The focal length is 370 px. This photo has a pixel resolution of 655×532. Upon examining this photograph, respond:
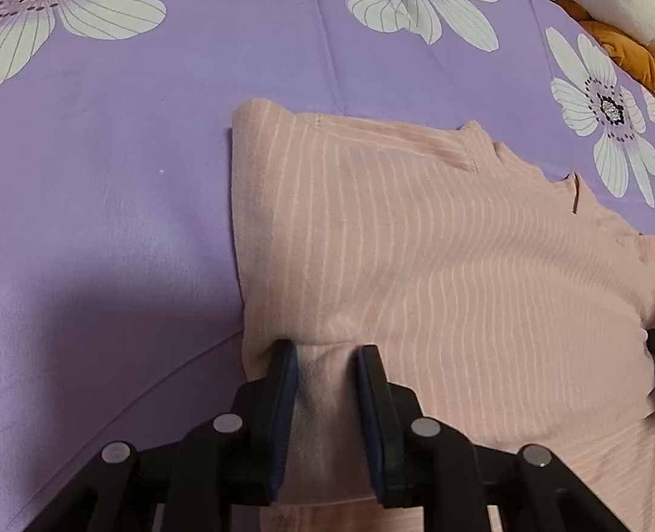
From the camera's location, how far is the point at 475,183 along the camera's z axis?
0.557 feet

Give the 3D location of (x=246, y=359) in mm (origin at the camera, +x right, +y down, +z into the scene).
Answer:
(-26, 30, 114)

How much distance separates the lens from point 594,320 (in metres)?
0.174

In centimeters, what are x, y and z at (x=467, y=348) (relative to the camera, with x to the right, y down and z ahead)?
(5.4, 3.2, 13.3)

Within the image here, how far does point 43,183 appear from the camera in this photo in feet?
0.365

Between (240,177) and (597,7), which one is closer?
(240,177)

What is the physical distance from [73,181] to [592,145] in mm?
426

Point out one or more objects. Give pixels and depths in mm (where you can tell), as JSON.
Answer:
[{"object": "pink striped garment", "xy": [449, 256], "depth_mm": 141}, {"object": "orange cloth", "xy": [654, 64]}, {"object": "purple flowered bedspread", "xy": [59, 232], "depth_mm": 108}]

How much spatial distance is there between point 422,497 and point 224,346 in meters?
0.077

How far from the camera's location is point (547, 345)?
150 millimetres

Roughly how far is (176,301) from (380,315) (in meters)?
0.069

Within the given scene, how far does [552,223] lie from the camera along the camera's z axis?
0.605 ft

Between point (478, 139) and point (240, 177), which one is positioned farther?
point (478, 139)

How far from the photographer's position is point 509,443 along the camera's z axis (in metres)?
0.121

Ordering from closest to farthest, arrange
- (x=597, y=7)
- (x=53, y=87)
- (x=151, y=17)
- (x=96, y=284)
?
(x=96, y=284) < (x=53, y=87) < (x=151, y=17) < (x=597, y=7)

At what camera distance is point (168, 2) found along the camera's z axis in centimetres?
17.9

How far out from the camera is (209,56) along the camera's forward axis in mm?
168
